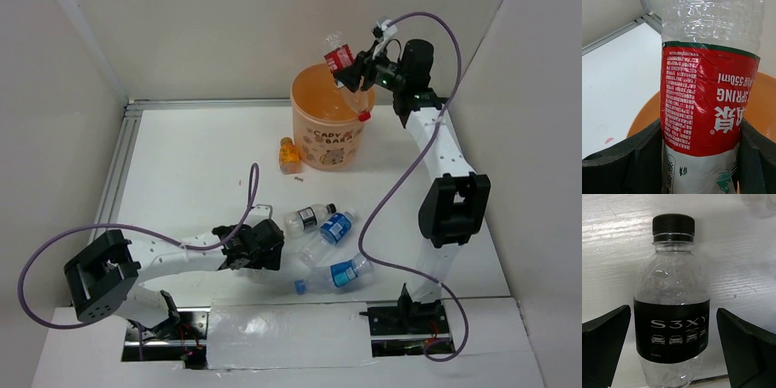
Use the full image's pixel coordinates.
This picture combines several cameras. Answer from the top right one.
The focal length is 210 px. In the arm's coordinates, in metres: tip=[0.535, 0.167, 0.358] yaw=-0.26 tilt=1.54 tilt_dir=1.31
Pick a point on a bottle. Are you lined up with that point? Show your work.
Bottle: pixel (705, 99)
Spot straight below the gripper: (701, 119)
Offset right in the image ≈ 0.006 m
Offset up in the image ≈ -0.020 m (as if seen from straight overhead; perspective puts the point's pixel above the landing spot)
Image right, in the arm's axes = (cos(yaw), sin(yaw)) = (cos(-0.26), sin(-0.26)) = (0.966, -0.257)
Image up, in the arm's axes = (-sin(yaw), cos(yaw)) = (0.257, 0.966)
Move = offset right · image right + offset up · image up = 0.006 · (0.966, -0.257) + (-0.020) · (0.257, 0.966) = (0.001, -0.021) m
Goal = tip + move = (0.535, 0.167) + (0.001, -0.021) = (0.536, 0.146) m
Distance to move = √(0.001² + (-0.021)²) = 0.021 m
Lined up (within 0.02 m)? 0.021 ≥ 0.02, so no
